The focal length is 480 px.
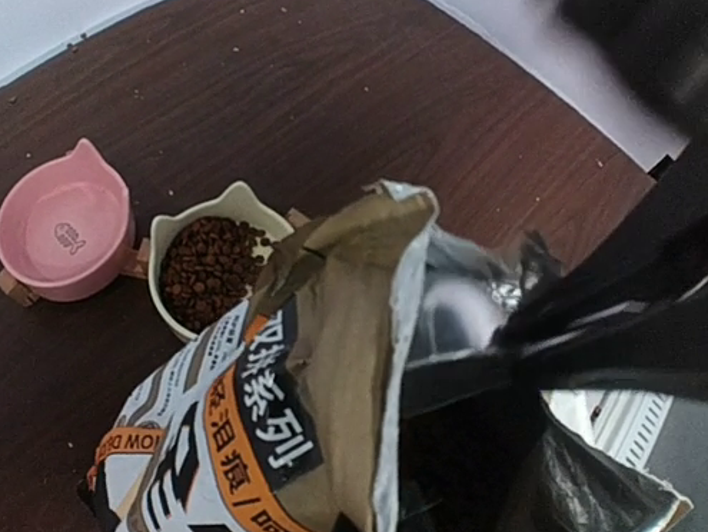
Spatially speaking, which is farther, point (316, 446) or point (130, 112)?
point (130, 112)

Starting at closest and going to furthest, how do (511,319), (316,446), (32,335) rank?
1. (316,446)
2. (511,319)
3. (32,335)

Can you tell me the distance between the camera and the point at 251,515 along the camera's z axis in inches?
4.46

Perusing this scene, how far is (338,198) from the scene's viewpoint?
0.481m

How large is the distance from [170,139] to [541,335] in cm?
45.6

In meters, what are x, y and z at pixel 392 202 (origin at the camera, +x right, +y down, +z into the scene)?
(0.010, -0.017, 0.130)

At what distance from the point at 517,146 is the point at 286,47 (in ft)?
1.050

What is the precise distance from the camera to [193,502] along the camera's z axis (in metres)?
0.133

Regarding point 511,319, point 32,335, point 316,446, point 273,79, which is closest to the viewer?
point 316,446

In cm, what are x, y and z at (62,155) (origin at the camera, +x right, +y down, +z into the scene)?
(-31.2, -11.5, 44.1)

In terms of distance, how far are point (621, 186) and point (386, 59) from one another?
0.364 m

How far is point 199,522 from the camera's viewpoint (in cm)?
13.0

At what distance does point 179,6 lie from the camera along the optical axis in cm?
57.5

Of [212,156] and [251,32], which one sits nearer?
[212,156]

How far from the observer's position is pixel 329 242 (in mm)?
145

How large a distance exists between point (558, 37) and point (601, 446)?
57.4 centimetres

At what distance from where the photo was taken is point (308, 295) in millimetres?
138

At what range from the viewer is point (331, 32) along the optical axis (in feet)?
1.972

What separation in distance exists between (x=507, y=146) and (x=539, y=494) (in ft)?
1.588

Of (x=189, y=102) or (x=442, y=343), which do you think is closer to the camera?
(x=442, y=343)

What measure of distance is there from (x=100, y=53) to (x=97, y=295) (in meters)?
0.332

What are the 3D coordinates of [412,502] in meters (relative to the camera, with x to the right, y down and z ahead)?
(0.010, 0.043, 0.081)

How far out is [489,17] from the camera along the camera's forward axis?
2.256 feet
